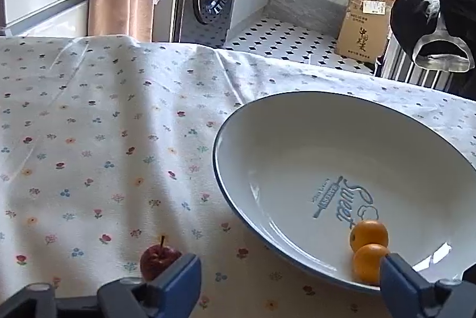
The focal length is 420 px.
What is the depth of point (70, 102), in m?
0.335
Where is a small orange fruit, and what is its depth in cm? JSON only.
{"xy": [368, 232], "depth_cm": 25.2}
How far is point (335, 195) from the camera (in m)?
0.310
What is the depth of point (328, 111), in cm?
35.5
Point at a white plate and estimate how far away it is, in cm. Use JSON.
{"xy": [304, 165], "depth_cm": 32.6}
